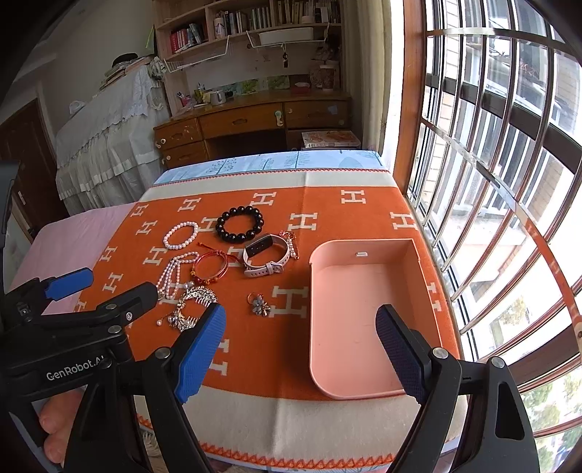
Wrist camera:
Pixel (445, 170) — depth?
Depth: 620 mm.
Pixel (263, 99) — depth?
Depth: 1026 mm.
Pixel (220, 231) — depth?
Depth: 357 mm.
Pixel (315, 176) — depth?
Depth: 469 mm.
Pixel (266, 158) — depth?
Depth: 561 mm.
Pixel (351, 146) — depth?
Depth: 843 mm.
